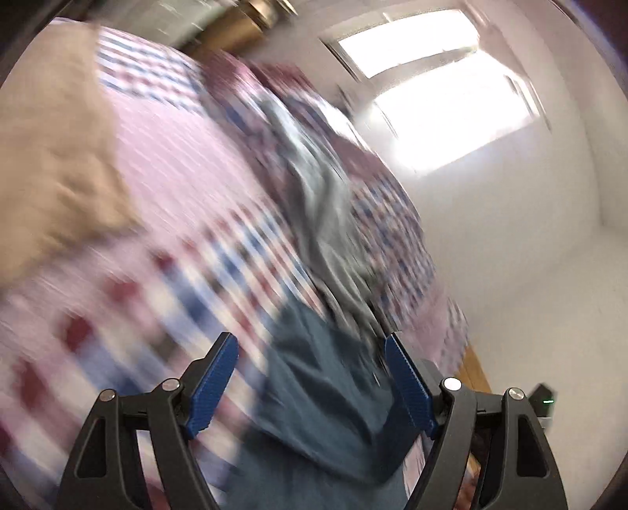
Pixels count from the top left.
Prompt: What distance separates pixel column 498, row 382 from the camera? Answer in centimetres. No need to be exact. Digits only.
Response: 98

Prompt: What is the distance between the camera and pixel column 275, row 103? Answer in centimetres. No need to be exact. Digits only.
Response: 53

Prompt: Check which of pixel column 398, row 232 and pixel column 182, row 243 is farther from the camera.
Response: pixel column 398, row 232

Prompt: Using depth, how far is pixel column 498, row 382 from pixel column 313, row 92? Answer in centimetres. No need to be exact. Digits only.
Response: 179

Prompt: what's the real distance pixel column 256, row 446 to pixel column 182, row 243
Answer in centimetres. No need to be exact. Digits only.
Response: 19

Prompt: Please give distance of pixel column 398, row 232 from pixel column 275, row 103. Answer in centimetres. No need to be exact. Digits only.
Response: 62

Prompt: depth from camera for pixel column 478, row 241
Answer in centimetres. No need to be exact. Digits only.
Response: 126

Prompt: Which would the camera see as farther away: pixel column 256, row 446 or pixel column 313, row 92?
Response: pixel column 313, row 92

